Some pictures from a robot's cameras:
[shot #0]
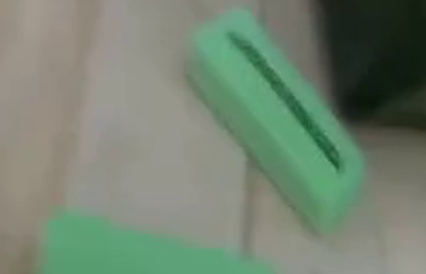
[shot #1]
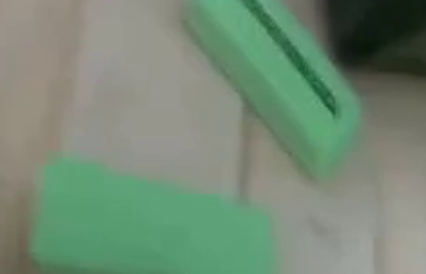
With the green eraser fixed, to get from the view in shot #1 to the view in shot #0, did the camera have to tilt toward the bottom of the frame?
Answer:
no
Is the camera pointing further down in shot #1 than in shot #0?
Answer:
yes
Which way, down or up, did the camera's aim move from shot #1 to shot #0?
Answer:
up
